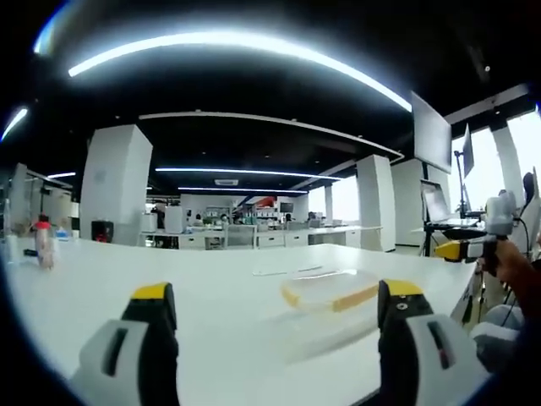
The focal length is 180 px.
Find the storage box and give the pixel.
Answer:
[331, 292]

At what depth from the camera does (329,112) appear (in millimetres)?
2843

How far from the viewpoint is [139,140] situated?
247.3cm

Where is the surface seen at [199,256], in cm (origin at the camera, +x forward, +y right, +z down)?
(94.3, -43.4, 31.4)

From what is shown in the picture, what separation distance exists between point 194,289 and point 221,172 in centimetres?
534.2

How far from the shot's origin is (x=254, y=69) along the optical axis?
187.2cm

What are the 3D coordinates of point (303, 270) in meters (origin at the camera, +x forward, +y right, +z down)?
(0.703, 0.123, 0.282)

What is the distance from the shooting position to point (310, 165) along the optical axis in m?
5.367

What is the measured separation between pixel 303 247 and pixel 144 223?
7.644 ft

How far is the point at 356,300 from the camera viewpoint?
0.249 meters

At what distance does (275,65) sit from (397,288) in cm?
252.4

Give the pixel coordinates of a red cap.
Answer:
(42, 226)

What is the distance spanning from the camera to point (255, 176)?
579.3 cm

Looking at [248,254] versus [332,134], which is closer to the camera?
[248,254]

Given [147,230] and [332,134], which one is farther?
[332,134]

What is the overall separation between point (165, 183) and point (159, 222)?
370.0 cm

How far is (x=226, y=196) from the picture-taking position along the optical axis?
19.523 feet

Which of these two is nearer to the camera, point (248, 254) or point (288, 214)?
point (248, 254)

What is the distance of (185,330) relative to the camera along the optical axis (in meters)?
0.239
